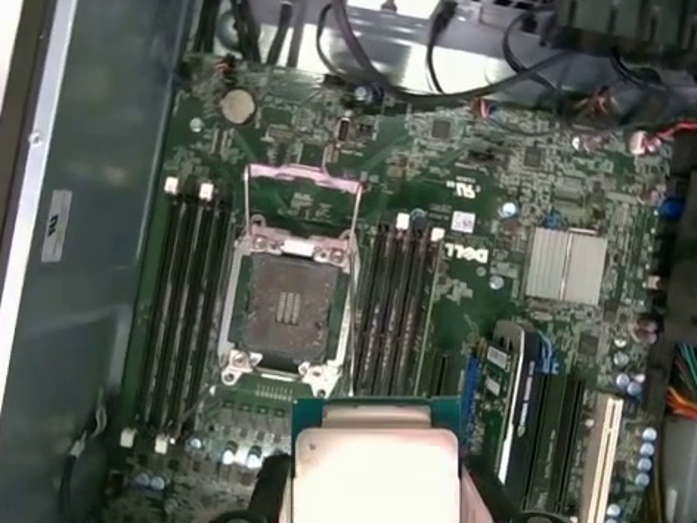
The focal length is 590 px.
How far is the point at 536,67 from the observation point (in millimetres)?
335

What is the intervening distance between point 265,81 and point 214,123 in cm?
4.0

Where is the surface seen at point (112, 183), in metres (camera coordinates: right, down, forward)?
(-0.118, -0.039, 0.291)

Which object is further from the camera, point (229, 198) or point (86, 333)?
point (229, 198)

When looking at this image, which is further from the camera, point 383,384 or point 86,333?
point 383,384

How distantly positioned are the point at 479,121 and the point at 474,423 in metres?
0.177

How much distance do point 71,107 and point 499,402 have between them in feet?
0.765

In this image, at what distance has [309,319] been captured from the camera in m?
0.351

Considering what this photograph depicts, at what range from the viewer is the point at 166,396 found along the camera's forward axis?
34.9 centimetres

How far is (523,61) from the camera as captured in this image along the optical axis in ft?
1.208

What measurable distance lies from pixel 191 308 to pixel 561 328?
0.734 feet

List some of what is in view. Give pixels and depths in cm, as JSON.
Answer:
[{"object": "cpu", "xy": [374, 501], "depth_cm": 15.2}, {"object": "open socket", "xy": [290, 302], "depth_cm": 35.1}]

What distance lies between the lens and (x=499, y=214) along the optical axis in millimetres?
355

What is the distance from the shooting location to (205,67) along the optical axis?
0.352 m

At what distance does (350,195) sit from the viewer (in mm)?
354

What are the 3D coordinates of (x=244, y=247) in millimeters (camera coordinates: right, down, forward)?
(-62, -9, 350)

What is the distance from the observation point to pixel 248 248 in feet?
1.149

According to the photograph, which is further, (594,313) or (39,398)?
(594,313)
